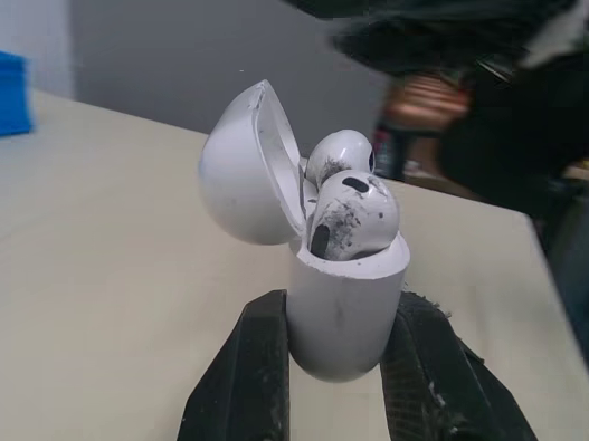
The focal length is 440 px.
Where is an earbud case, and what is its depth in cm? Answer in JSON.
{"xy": [343, 302], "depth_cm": 6.9}
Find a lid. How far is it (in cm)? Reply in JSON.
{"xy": [248, 168], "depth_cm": 6.5}
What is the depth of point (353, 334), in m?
0.073
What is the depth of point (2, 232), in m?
0.310
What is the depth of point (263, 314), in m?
0.078
